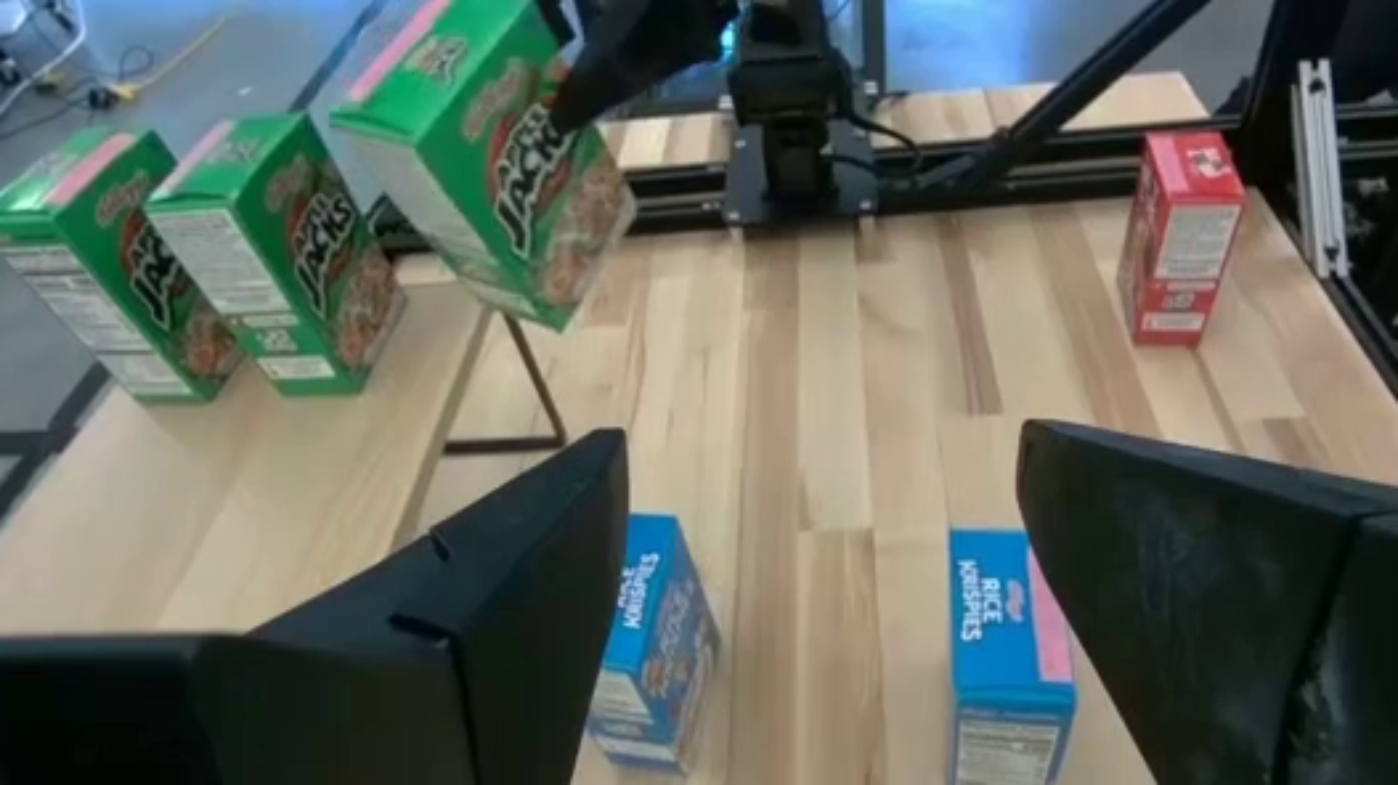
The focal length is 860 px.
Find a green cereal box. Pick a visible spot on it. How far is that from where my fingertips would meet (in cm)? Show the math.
Where the fingertips would meet: pixel (819, 466), depth ≈ 11.0 cm
Green cereal box: pixel (481, 147), depth ≈ 29.5 cm
Ahead = object depth - fingertip depth = 29.5 - 11.0 = 18.5 cm
Right of the fingertips ≈ -9.9 cm
Down from the fingertips ≈ -7.7 cm
Total distance = √(ahead² + right² + down²) = √(18.5² + (-9.9)² + (-7.7)²) = 22.4 cm
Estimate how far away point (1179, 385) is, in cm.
54.8
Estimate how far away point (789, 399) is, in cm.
58.5
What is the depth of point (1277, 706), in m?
0.06
